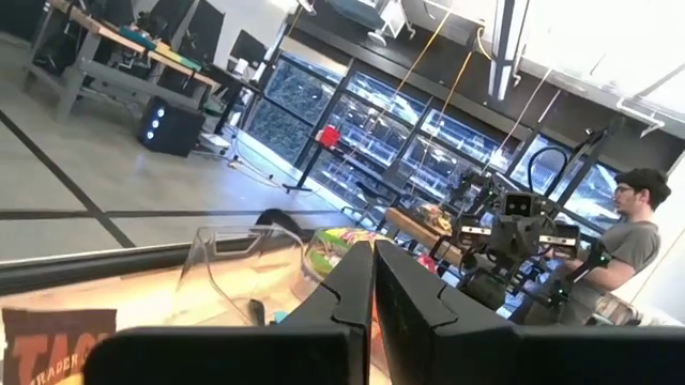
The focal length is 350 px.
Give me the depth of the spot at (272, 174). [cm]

Its depth is about 455.1 cm.

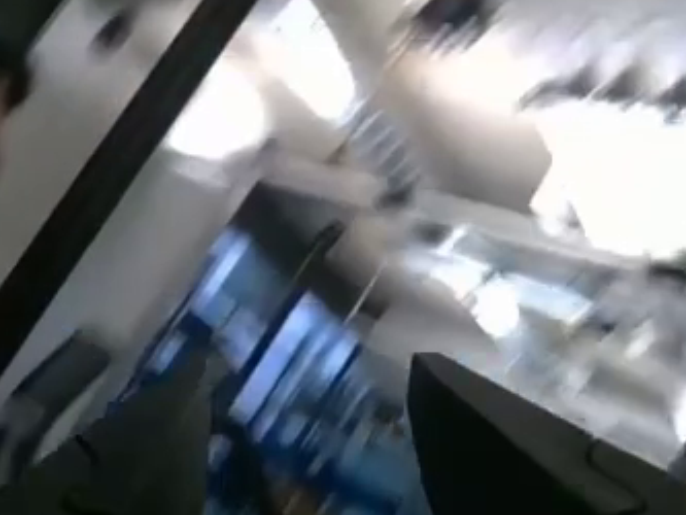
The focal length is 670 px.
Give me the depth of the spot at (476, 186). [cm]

Its depth is about 382.2 cm.

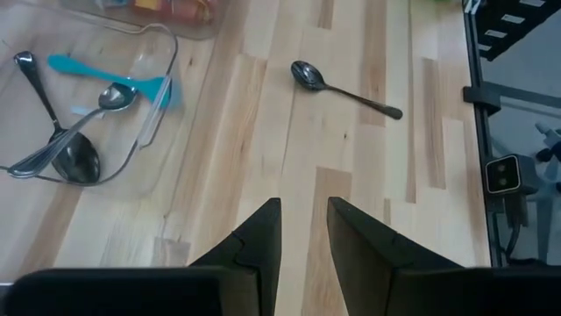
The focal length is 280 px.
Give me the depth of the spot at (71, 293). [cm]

Its depth is about 3.5 cm.

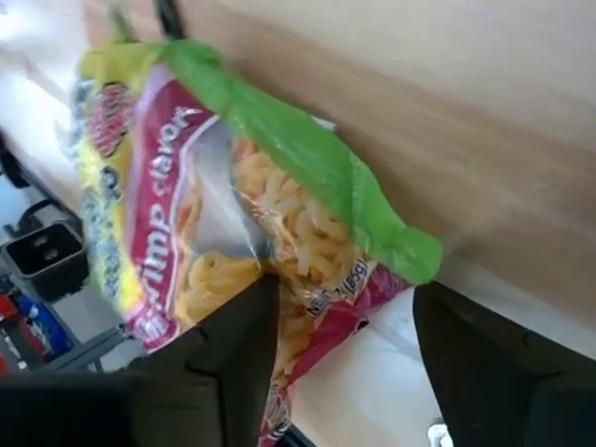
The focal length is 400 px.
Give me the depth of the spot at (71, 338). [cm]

Its depth is about 327.7 cm.

